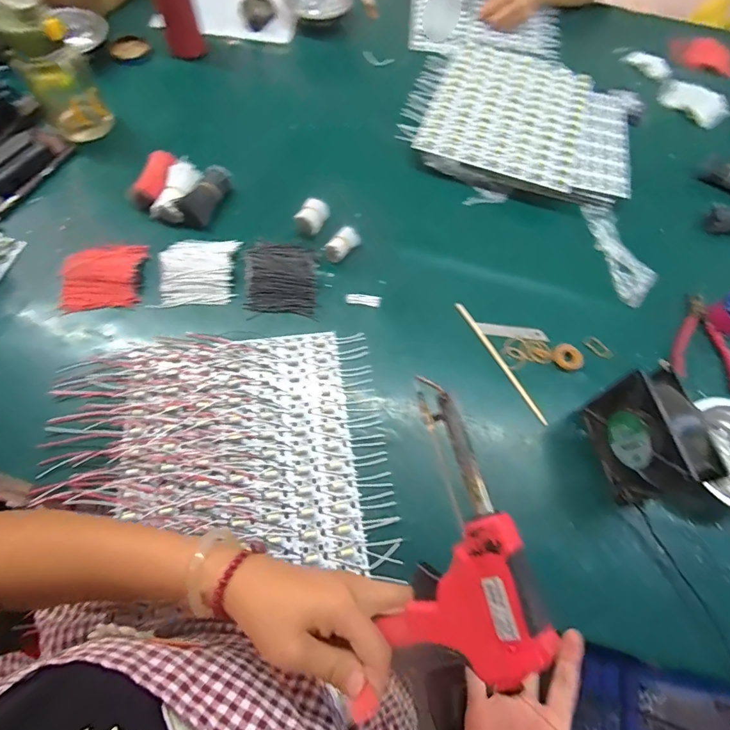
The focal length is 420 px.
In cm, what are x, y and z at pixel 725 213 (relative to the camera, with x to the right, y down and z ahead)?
(57.4, -24.1, 66.1)

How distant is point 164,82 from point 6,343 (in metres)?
0.483

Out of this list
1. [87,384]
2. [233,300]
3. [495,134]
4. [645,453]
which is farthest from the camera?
[495,134]

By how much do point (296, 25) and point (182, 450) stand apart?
0.814m

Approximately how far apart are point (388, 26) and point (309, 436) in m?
0.830

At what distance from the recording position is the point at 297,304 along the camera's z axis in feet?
1.862

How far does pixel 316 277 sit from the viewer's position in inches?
23.01

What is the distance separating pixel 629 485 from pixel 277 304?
1.552 feet

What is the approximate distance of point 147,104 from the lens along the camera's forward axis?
0.689m

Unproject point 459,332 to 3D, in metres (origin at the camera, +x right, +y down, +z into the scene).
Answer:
(0.126, -0.043, 0.561)

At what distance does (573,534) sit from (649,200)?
0.579 metres

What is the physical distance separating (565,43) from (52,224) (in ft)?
3.153

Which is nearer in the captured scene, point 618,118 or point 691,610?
point 691,610

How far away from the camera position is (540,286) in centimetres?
62.1

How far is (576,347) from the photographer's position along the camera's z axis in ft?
1.865

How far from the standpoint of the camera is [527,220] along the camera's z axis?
2.177ft

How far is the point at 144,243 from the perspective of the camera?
59.9 cm

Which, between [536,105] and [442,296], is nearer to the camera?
[442,296]

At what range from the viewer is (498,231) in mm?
650

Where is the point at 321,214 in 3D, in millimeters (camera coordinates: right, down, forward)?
(-61, -215, 610)

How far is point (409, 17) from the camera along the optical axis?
0.852 m

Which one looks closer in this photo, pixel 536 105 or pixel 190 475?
pixel 190 475

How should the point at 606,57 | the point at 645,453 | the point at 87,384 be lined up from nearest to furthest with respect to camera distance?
1. the point at 645,453
2. the point at 87,384
3. the point at 606,57
